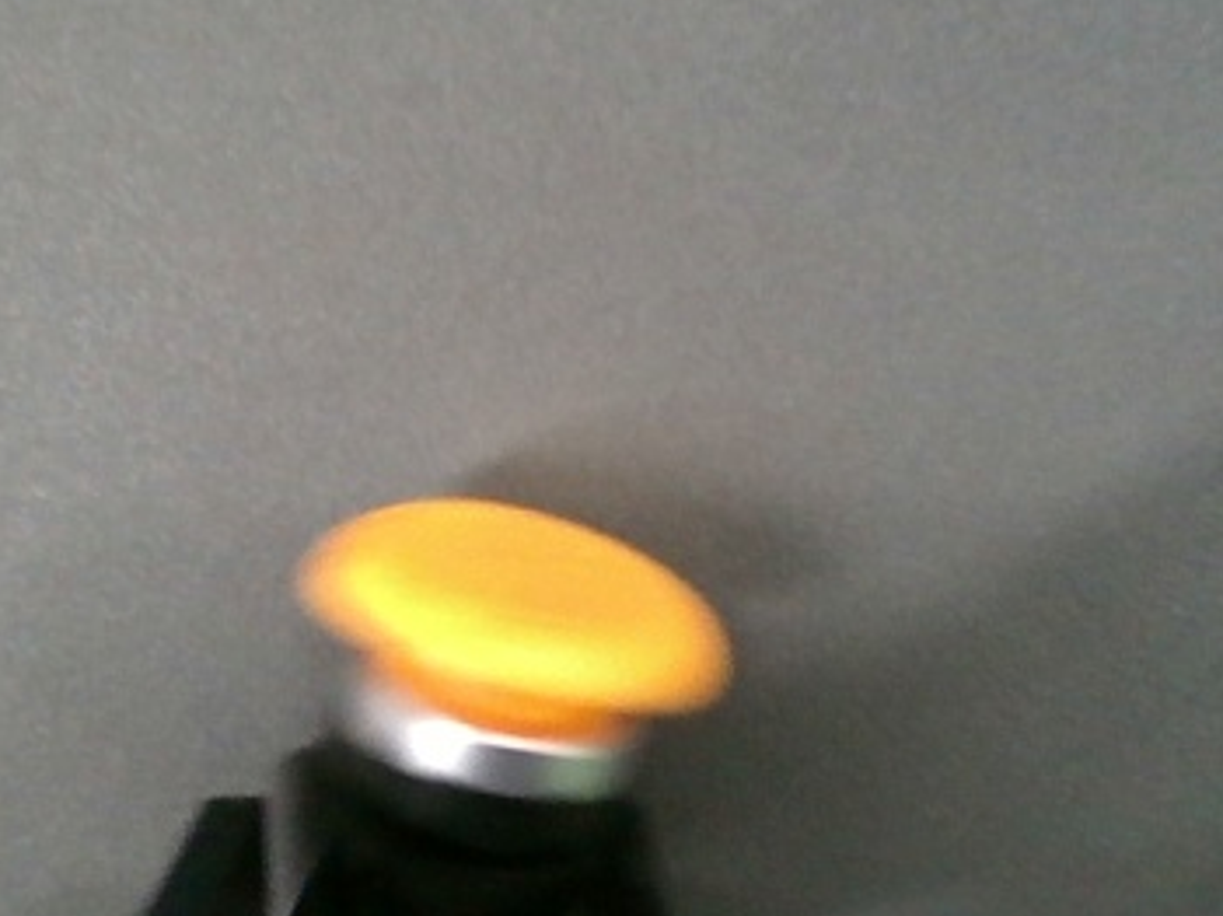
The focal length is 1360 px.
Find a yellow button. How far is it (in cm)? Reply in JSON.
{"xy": [518, 620], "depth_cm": 12.7}
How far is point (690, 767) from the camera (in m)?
0.15
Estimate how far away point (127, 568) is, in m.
0.16
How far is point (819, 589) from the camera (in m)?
0.15
